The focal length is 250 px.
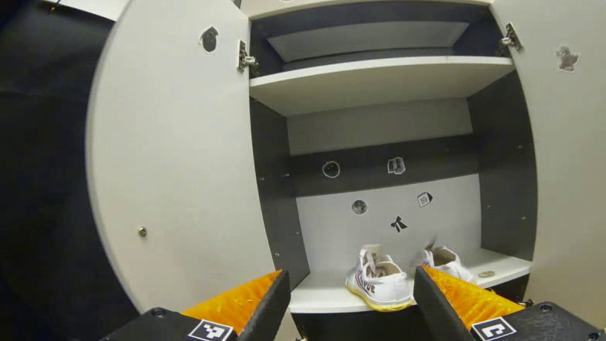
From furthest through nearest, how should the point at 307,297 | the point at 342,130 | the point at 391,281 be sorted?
the point at 342,130 → the point at 307,297 → the point at 391,281

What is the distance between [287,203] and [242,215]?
0.251 m

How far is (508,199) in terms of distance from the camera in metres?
0.375

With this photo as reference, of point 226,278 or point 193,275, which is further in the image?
point 226,278

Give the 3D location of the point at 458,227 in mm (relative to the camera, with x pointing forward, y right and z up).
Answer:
(545, 405, -180)

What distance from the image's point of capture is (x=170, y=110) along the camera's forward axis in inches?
8.18

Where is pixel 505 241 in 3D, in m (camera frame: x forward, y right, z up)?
(0.390, 0.435, -0.189)

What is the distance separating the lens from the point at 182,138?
8.88 inches

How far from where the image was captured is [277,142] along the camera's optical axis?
544 mm

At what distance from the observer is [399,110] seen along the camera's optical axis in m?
0.567

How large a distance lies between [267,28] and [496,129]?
537mm

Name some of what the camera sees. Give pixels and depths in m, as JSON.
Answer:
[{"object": "shoe cabinet", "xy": [378, 80], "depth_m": 0.406}]

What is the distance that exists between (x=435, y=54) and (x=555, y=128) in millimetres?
429

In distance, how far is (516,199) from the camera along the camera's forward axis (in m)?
0.345

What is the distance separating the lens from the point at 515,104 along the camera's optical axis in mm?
311

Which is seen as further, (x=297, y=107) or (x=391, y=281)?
(x=297, y=107)

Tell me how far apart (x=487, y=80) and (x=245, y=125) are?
1.551 feet

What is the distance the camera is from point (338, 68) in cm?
35.4
